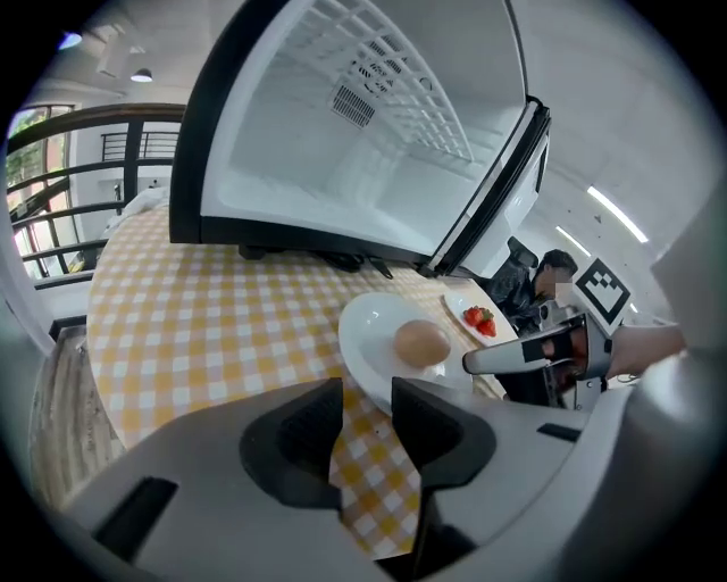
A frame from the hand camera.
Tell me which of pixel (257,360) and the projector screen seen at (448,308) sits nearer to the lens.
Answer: Not found.
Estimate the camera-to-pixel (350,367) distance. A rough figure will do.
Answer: 12 centimetres.
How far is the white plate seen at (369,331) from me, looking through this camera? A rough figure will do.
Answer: 17 centimetres.
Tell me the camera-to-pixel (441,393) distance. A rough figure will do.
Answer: 7 centimetres.
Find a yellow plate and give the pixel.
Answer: Can't see any yellow plate.
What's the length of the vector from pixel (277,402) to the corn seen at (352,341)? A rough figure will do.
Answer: Corn not found.
